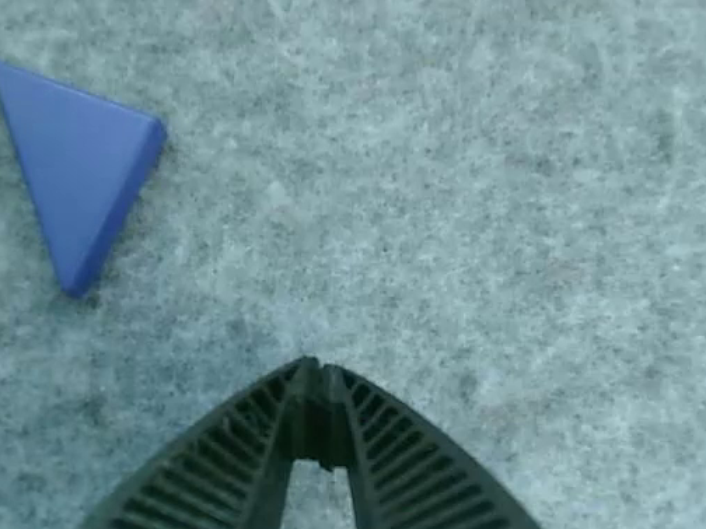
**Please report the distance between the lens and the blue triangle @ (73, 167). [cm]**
The depth is 14.9 centimeters.

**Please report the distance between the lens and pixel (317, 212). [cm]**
The depth is 15.3 centimeters.

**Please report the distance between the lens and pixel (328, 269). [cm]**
The depth is 14.9 centimeters.

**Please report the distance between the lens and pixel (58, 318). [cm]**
The depth is 15.0 centimeters.

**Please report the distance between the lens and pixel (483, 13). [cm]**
The depth is 16.3 centimeters.

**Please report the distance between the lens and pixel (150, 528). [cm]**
The depth is 8.4 centimeters.

